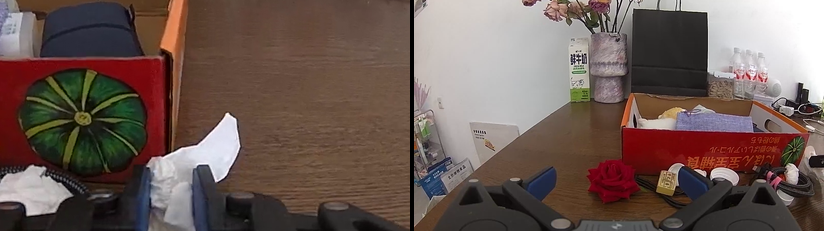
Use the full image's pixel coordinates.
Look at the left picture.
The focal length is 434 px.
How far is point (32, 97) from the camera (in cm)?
18.4
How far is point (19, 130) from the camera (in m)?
0.195
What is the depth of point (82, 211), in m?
0.088
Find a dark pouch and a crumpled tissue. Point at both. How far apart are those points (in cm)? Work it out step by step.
Dark pouch: pixel (90, 31), depth ≈ 29.5 cm
Crumpled tissue: pixel (176, 179), depth ≈ 13.2 cm
Offset across the image ≈ 8.4 cm
Depth offset = 29.5 - 13.2 = 16.3 cm
Straight-line distance = √(offset across the image² + depth offset²) = √(8.4² + 16.3²) = 18.3 cm
